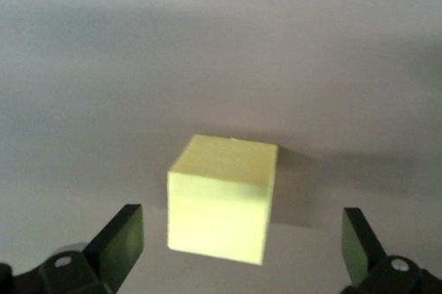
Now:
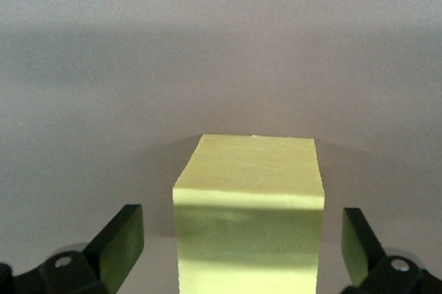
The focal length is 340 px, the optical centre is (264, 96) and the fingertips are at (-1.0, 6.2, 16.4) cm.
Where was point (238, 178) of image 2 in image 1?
[214, 170]
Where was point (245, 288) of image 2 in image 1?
[212, 245]
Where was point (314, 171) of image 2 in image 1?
[270, 169]
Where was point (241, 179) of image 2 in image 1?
[216, 170]
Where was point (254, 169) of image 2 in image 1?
[227, 164]
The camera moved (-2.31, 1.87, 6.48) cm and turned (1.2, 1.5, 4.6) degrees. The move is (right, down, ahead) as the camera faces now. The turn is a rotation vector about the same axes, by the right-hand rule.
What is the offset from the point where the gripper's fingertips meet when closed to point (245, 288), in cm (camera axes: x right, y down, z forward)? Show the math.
Same point in image 1: (212, 245)
Lens distortion: small
Corrected for the turn = (212, 245) rotated by (-1.2, -1.5, -4.6) degrees = (215, 258)
Shift in x = 215 - 245 = -30 px
Pixels from centre = 215 - 264 = -49 px
Depth = (focal length × move right - pixels from centre × move ahead) / shift = (340 × (-2.31) - (-49) × 6.48) / (-30) = (-785.4 - (-317.52)) / (-30) = -467.88 / (-30) = 15.6 cm
Right of the camera = (x - centre x) × depth / focal length = (245 - 264) × 15.6 / 340 = -0.9 cm
Down from the camera = (y - centre y) × depth / focal length = (288 - 96) × 15.6 / 340 = 8.8 cm
From the fingertips = (right, down, depth) - fingertips = (-0.9, 8.8, 15.6) - (-1.0, 6.2, 16.4) = (0.1, 2.6, -0.8) cm
Would closing now pinch that exact spot? no
